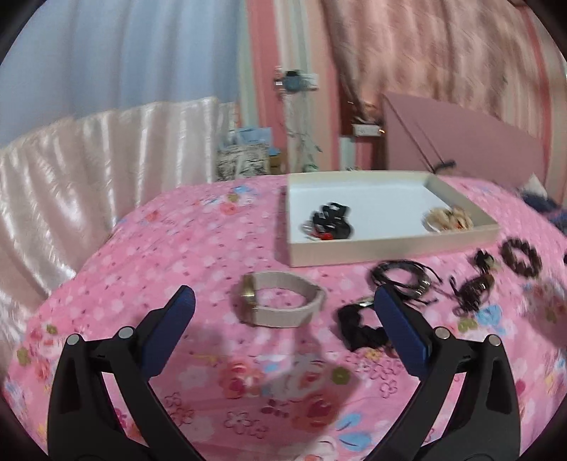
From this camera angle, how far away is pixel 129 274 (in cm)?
22.1

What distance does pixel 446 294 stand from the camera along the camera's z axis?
0.563 feet

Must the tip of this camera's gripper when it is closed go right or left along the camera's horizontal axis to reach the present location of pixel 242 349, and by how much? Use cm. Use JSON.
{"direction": "left", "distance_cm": 3.2}

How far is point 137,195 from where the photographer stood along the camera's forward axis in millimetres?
437

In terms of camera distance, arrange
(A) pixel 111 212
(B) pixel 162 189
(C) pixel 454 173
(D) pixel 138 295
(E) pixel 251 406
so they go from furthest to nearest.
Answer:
(C) pixel 454 173, (B) pixel 162 189, (A) pixel 111 212, (D) pixel 138 295, (E) pixel 251 406

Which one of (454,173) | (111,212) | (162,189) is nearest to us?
(111,212)

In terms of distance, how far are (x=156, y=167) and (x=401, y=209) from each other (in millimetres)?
560

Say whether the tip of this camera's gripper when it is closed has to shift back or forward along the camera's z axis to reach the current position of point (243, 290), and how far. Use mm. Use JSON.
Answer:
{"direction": "forward", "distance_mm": 38}

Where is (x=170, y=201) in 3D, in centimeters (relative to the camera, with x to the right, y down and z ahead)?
(-24.4, -5.3, 42.7)

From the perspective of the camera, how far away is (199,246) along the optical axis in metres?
0.278

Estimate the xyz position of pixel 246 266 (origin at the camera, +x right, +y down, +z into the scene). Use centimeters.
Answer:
(-4.3, 4.5, 24.7)

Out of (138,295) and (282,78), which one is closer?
(138,295)

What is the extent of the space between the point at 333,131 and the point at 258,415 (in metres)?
1.200

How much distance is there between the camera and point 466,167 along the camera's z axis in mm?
964

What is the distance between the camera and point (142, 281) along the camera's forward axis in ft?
0.699

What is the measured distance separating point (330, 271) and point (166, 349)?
187 millimetres

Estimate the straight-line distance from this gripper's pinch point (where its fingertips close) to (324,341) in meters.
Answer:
0.070

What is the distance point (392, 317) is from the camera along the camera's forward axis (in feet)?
0.273

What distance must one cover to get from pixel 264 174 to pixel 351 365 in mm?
748

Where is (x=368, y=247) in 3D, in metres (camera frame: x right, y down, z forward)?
(0.090, 0.022, 0.221)

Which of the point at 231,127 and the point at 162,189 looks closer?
the point at 162,189

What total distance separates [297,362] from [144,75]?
0.590 m

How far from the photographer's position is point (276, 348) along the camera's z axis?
0.154 metres

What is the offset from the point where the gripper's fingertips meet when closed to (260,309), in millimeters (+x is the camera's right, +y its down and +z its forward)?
(-18, 29, 31)

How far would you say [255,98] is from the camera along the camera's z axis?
1014mm

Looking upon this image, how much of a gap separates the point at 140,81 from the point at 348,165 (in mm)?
1082
